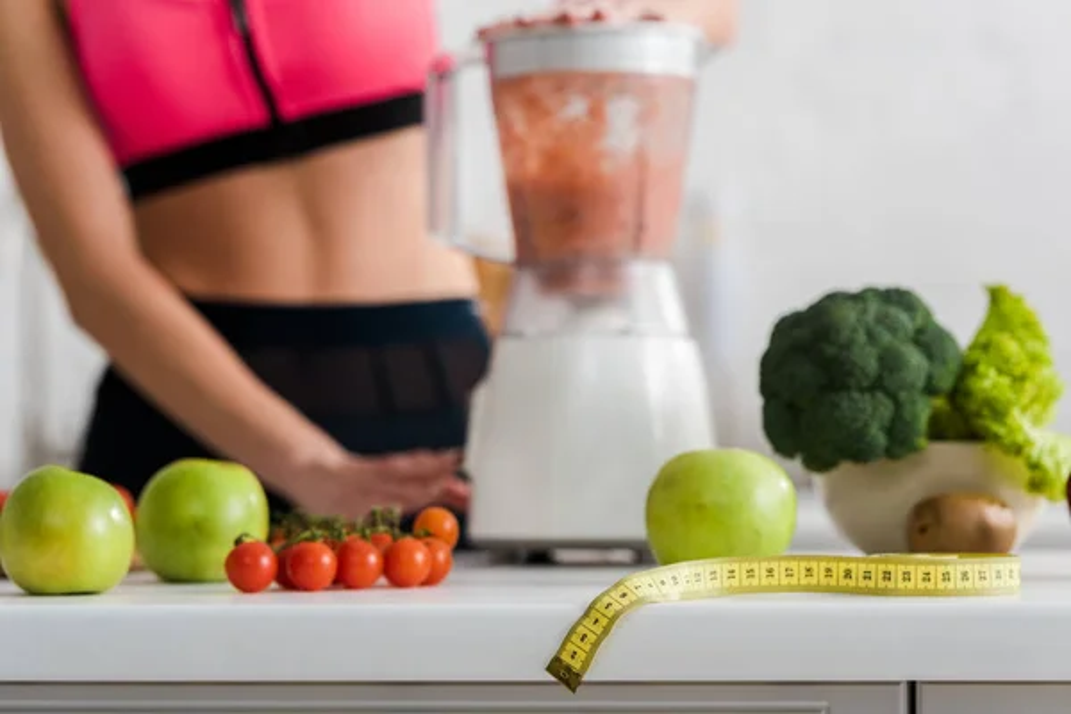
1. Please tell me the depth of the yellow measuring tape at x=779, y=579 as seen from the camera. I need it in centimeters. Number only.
145.7
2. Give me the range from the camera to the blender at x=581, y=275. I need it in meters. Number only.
1.784
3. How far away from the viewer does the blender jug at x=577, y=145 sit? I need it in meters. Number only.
1.852
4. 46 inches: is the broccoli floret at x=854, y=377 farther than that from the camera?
yes
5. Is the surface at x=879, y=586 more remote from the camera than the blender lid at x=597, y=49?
no
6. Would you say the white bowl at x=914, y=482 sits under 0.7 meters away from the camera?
no
